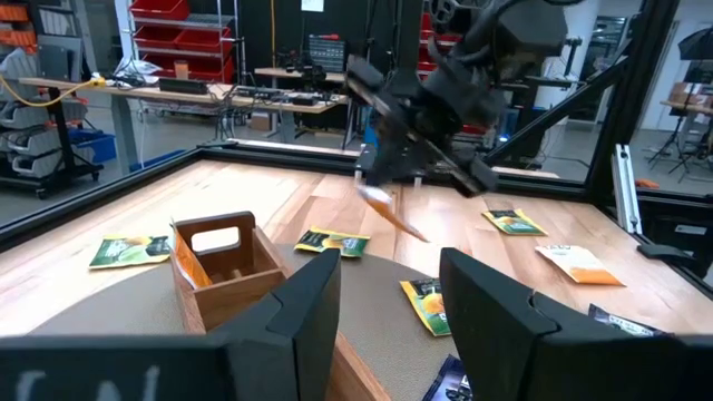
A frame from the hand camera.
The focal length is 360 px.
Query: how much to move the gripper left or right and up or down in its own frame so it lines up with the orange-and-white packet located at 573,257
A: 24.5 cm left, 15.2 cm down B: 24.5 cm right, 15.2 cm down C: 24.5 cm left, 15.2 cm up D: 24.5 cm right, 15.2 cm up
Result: B
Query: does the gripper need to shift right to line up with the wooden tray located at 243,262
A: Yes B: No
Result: B
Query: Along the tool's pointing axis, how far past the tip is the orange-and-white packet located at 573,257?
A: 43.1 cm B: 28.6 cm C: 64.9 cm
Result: B
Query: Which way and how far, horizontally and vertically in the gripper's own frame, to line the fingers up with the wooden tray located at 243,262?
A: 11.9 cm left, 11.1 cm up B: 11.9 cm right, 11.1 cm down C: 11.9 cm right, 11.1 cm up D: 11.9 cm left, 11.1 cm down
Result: D
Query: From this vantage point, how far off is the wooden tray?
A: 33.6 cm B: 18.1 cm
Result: A
